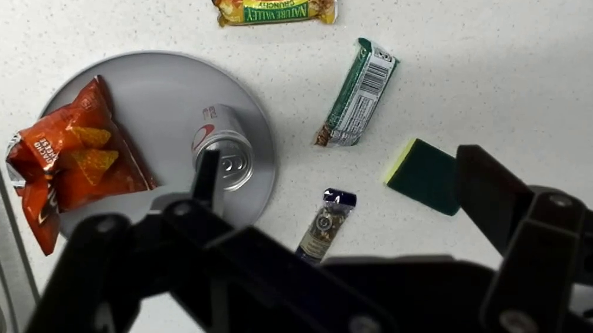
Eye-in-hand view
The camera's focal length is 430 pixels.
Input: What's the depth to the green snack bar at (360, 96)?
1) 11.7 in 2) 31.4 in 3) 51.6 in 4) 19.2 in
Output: 4
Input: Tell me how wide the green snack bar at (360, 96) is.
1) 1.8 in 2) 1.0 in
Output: 1
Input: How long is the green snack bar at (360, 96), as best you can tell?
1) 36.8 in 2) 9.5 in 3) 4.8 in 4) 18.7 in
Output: 3
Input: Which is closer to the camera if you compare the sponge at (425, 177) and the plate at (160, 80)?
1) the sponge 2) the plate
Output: 2
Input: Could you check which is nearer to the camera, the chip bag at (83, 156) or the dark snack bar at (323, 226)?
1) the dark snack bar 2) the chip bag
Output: 2
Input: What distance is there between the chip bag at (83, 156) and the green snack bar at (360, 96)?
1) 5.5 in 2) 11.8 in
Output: 2
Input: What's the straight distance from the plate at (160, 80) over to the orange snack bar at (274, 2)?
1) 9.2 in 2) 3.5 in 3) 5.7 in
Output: 3
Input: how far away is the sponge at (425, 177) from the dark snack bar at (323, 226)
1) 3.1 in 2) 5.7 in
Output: 2
